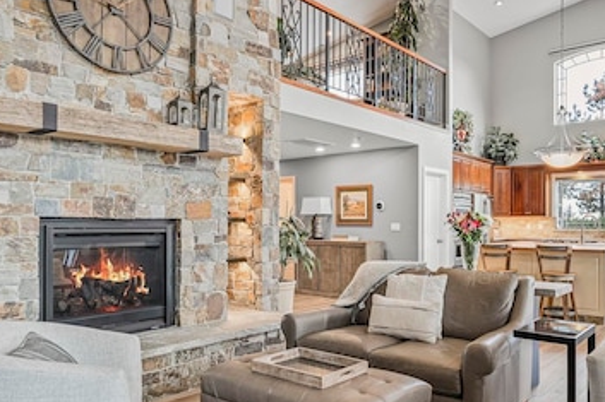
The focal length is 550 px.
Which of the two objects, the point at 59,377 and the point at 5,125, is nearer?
the point at 59,377

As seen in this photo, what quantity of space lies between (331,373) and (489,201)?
8.60 meters

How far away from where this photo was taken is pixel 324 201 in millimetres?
8846

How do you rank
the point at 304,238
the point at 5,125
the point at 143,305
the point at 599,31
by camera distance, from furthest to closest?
the point at 599,31 > the point at 304,238 > the point at 143,305 > the point at 5,125

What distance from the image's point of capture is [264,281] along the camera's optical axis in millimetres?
5165

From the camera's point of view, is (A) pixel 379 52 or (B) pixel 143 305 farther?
(A) pixel 379 52

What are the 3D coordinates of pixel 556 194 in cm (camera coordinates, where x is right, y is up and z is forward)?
(499, 13, 1034)

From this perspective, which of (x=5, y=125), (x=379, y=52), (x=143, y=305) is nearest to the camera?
(x=5, y=125)

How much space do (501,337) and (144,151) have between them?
288 centimetres

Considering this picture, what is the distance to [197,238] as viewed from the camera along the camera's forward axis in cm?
457

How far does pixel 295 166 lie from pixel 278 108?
14.4 feet

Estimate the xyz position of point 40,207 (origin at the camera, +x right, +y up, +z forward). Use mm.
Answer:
(-1673, -53, 3741)

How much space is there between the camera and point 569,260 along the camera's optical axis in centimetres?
617

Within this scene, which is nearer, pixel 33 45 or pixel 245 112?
pixel 33 45

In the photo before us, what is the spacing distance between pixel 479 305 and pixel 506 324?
8.5 inches

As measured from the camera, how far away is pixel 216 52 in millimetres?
4773

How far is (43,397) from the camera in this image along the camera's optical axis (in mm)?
2169

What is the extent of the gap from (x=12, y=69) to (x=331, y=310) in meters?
2.57

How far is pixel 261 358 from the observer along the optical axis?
281 cm

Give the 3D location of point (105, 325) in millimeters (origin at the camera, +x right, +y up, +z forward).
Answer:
(-1405, -911, 4092)

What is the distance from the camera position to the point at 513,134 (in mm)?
10701

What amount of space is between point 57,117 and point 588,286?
18.7 ft

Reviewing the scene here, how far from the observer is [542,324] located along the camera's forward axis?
118 inches
